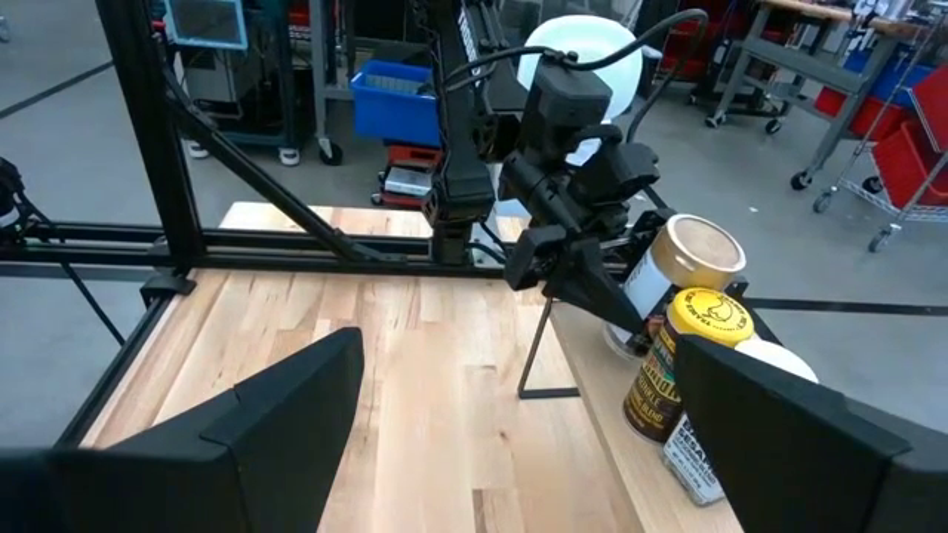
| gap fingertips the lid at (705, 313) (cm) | 22.9 |
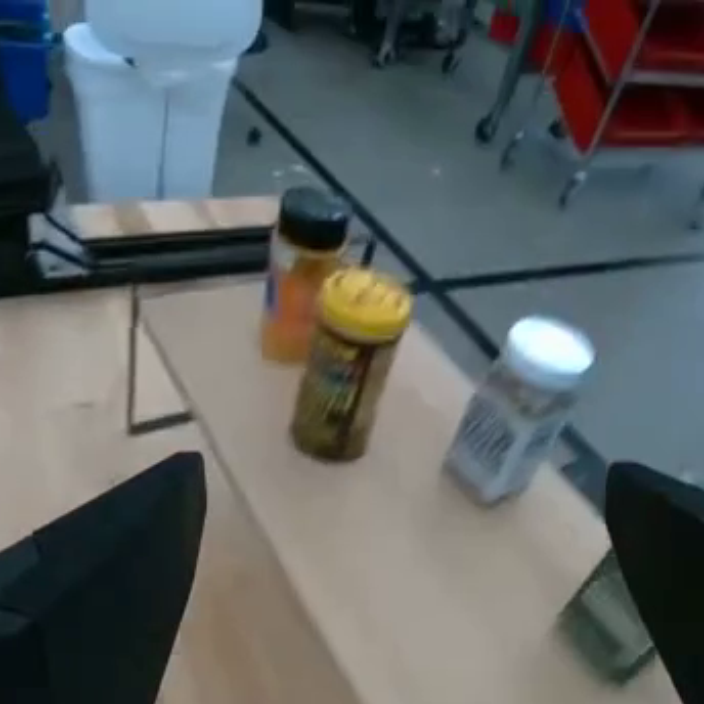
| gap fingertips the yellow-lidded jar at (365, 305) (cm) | 23.3 |
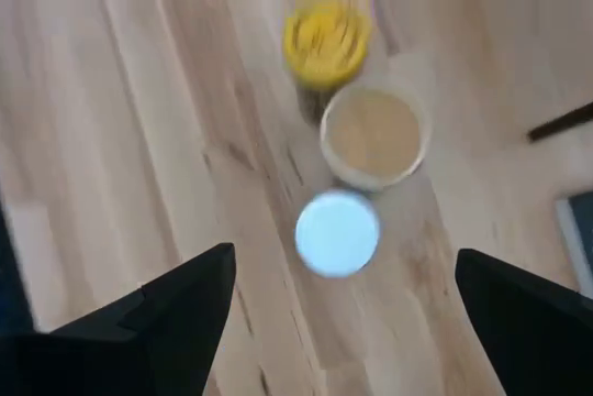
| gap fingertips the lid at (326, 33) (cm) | 14.0 |
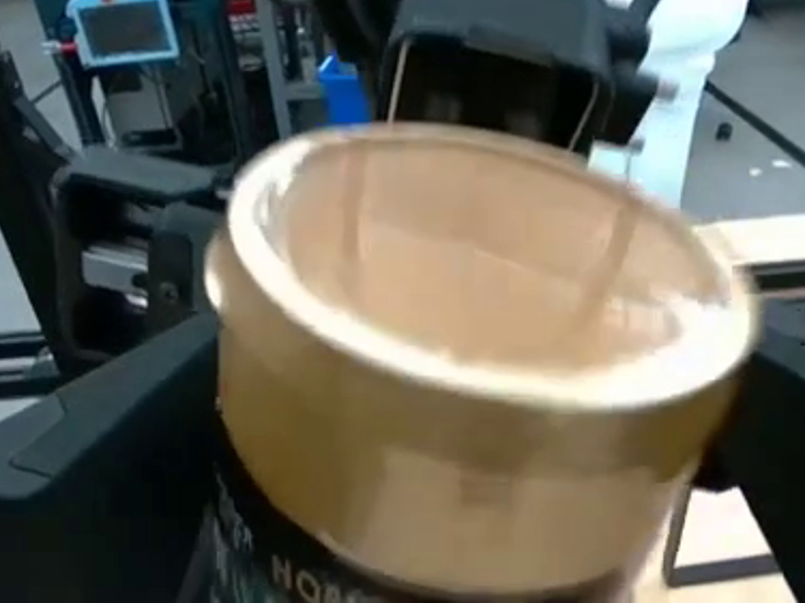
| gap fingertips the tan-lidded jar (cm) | 1.2 |
